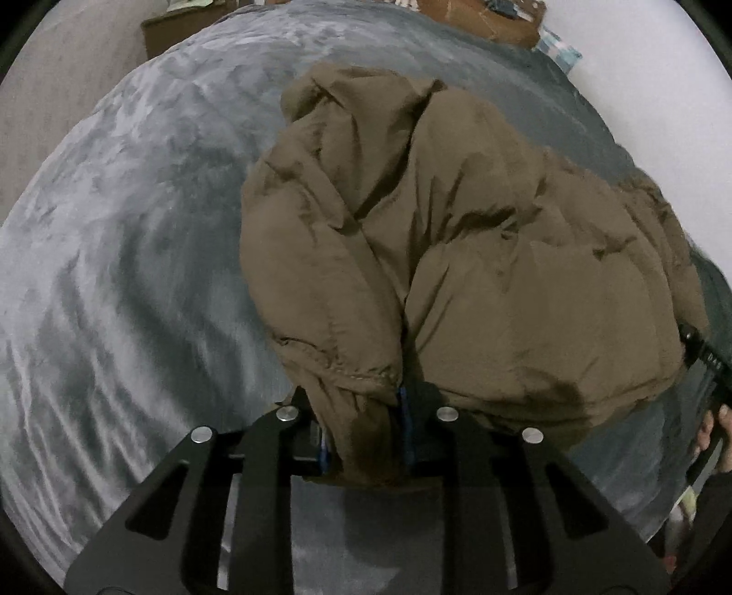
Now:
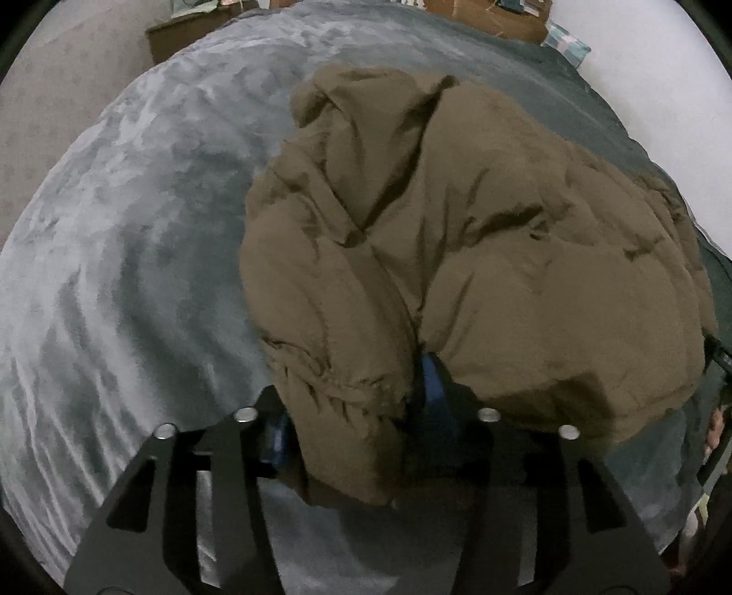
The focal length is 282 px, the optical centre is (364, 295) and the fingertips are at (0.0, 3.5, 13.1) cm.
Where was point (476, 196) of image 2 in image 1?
[456, 195]
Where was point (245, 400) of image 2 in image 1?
[236, 376]
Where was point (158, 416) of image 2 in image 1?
[154, 390]
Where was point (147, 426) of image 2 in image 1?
[142, 401]
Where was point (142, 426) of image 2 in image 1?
[138, 401]
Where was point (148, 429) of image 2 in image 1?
[143, 404]
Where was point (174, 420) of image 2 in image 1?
[170, 394]
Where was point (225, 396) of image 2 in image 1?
[218, 371]
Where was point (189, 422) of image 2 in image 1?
[184, 395]
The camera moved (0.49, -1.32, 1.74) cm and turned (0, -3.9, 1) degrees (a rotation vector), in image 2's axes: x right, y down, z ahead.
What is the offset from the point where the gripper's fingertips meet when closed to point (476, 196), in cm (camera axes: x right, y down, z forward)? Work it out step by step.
Match in image 1: (456, 195)
Lens distortion: too large to triangulate
Depth by eye ≈ 11.9 cm
Right of the camera ≈ 5.3 cm
Down from the camera ≈ -4.6 cm
Offset = (right, down, depth) - fingertips = (5.3, -4.6, 11.9) - (0.0, 3.5, 13.1) = (5.3, -8.1, -1.2) cm
If I closed now, would that point be between the fingertips? no
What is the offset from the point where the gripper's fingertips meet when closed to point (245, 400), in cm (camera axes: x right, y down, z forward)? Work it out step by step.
Match in image 1: (236, 376)
Lens distortion: too large to triangulate
Depth by eye ≈ 16.5 cm
Right of the camera ≈ -7.9 cm
Down from the camera ≈ 7.0 cm
Offset = (right, down, depth) - fingertips = (-7.9, 7.0, 16.5) - (0.0, 3.5, 13.1) = (-7.9, 3.5, 3.4) cm
If I closed now, would that point be between the fingertips? no
